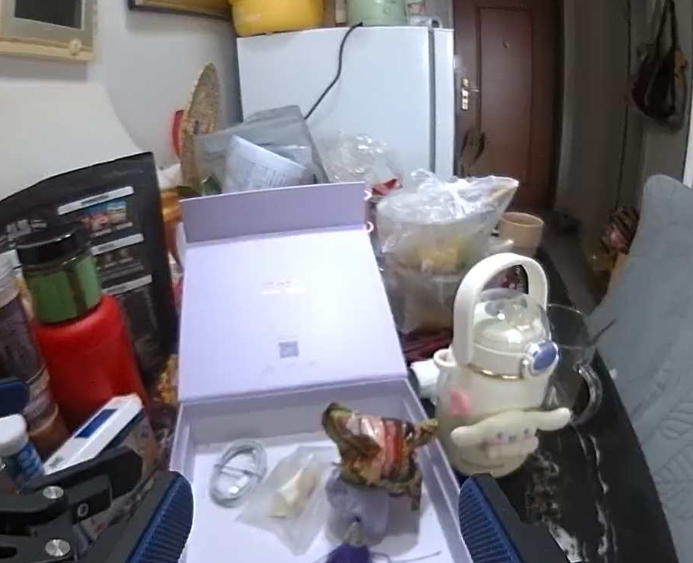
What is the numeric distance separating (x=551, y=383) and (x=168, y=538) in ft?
1.129

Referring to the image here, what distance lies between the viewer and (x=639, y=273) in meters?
0.851

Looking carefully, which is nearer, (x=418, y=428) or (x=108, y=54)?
(x=418, y=428)

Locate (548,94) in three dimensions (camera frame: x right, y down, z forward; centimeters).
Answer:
(165.0, -158.5, 345.4)

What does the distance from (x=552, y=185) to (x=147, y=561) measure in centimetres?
414.5

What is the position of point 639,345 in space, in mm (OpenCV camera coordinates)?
(544, 98, 751)

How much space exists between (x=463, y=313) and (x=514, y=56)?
3.809 m

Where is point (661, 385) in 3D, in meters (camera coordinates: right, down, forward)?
(0.392, 0.113, 0.482)

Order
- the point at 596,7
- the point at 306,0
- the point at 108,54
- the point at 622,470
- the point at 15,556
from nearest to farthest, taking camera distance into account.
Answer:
the point at 15,556 → the point at 622,470 → the point at 108,54 → the point at 306,0 → the point at 596,7

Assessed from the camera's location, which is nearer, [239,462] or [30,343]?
[30,343]

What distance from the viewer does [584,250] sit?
2.859 metres

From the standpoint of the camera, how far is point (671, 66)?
5.252ft

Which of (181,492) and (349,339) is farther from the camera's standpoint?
(349,339)

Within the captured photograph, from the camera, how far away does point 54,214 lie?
437 millimetres

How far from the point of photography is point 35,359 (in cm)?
33.2

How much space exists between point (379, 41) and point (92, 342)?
35.76 inches

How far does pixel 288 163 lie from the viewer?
659mm

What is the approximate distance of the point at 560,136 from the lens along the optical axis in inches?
136.59

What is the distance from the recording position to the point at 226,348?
0.457 m

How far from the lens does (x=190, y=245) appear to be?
55.5cm

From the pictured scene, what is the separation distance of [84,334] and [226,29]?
1061 mm

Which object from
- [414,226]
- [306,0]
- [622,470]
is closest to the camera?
[622,470]

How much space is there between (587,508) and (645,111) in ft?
6.931
